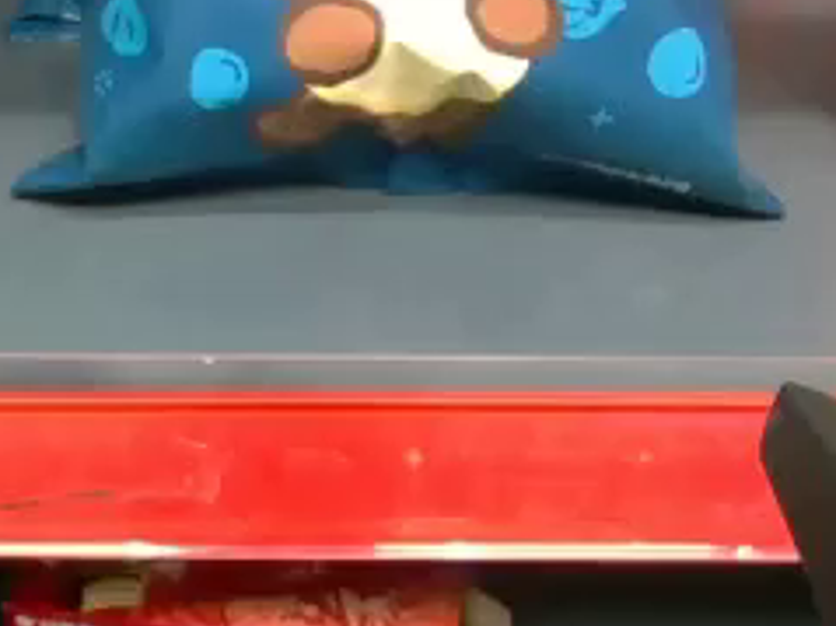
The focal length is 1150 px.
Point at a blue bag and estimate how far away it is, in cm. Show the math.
Location: (407, 8)
Edge pixels: (83, 1), (723, 17)
Size in pixels = sqrt((723 - 83)^2 + (17 - 1)^2) = 640 px
Real size ≈ 15.5 cm
Distance from the camera = focal length * real size / size in pixels = 1150 * 15.5 / 640 = 27.9 cm
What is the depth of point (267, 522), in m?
0.261
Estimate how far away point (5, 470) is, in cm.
25.9
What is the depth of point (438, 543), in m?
0.260
